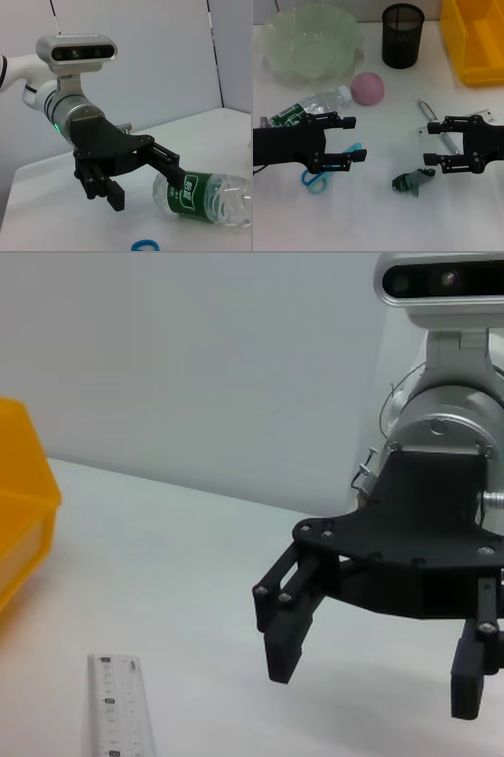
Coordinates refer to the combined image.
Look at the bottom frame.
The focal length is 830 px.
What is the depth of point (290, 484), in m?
0.83
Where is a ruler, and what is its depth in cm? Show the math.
Position in the image: (119, 708)
Edges: (88, 705), (146, 705)
Size in pixels = 146 - 88 = 58 px
Real size ≈ 3.1 cm
Depth = focal length * real size / size in pixels = 830 * 3.1 / 58 = 44.4 cm
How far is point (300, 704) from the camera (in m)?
0.47
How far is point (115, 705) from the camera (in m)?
0.43
